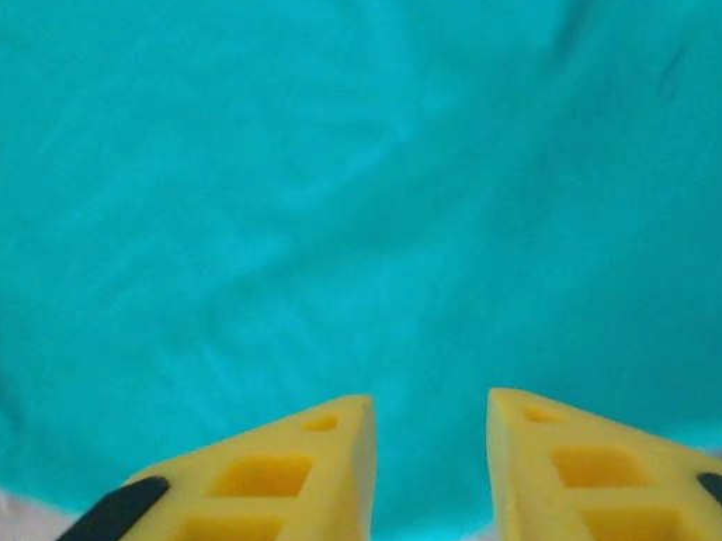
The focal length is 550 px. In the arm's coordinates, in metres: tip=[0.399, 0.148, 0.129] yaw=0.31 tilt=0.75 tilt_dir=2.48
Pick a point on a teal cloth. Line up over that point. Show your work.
Teal cloth: at (306, 156)
Going straight down, the gripper lands at: (579, 352)
Error right in the picture ≈ -0.116 m
Error up in the picture ≈ 0.086 m
Picture right, in the arm's axes = (cos(yaw), sin(yaw)) = (cos(0.31), sin(0.31)) = (0.952, 0.305)
Picture up, in the arm's axes = (-sin(yaw), cos(yaw)) = (-0.305, 0.952)
Move = error right × picture right + error up × picture up = -0.116 × (0.952, 0.305) + 0.086 × (-0.305, 0.952) = (-0.137, 0.046) m
Target = tip + move = (0.399, 0.148) + (-0.137, 0.046) = (0.262, 0.194) m
Length of the move = √((-0.137)² + 0.046²) = 0.145 m
Lined up already (within 0.02 m)? 0.145 ≥ 0.02, so no
